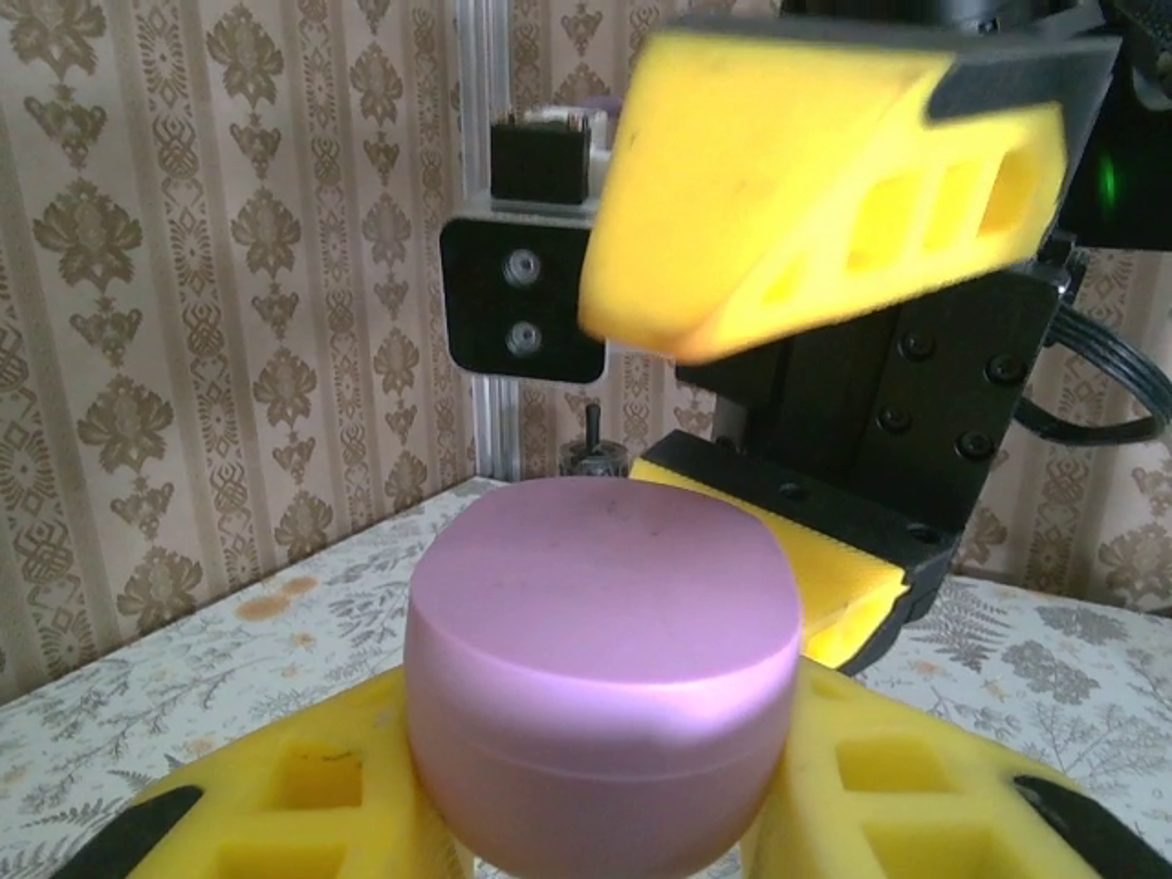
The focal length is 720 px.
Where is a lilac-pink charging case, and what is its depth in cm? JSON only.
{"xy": [599, 658], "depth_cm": 5.8}
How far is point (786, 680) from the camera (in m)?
0.064
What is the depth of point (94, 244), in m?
0.488
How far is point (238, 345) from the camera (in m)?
0.595
